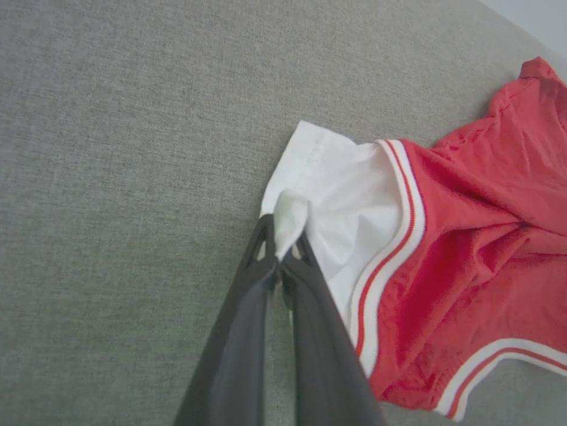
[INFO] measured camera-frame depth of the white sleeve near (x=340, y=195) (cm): 15.5
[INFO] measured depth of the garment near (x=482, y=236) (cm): 18.7
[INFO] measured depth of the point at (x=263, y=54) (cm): 17.2
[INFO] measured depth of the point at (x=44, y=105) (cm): 11.8
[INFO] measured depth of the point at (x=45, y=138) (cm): 11.6
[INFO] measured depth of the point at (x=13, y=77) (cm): 11.5
